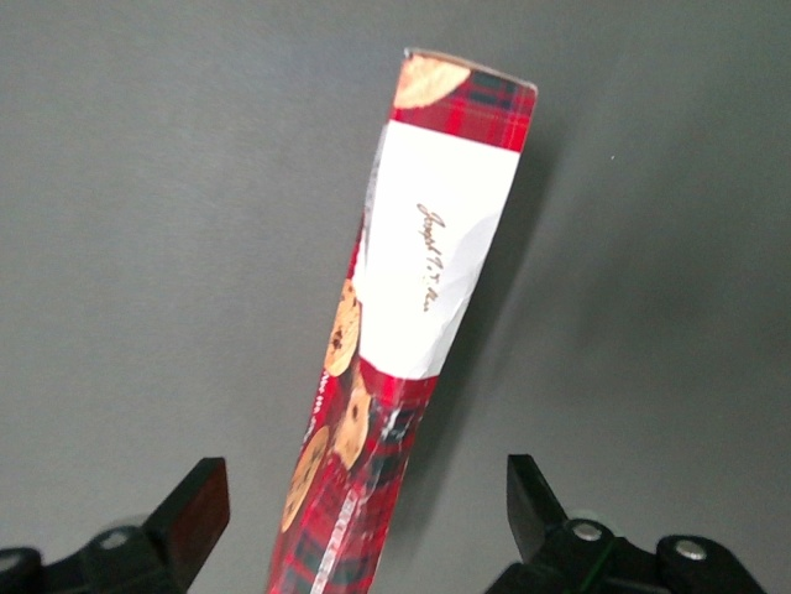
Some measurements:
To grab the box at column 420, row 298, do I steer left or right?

right

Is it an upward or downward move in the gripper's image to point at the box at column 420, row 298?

up

